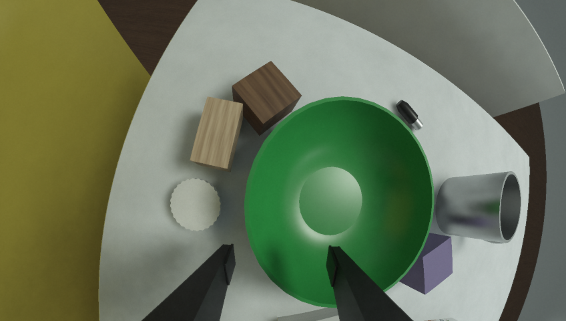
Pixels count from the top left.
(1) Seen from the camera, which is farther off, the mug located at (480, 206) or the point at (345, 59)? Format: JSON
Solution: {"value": "point at (345, 59)"}
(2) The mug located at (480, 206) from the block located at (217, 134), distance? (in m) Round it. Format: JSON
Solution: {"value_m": 0.26}
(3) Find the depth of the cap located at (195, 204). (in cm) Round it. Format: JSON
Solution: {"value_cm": 17}
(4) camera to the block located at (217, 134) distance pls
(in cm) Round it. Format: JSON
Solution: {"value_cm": 16}
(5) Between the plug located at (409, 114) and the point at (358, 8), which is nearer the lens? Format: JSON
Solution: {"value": "plug located at (409, 114)"}
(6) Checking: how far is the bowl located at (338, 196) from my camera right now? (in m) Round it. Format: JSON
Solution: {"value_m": 0.20}
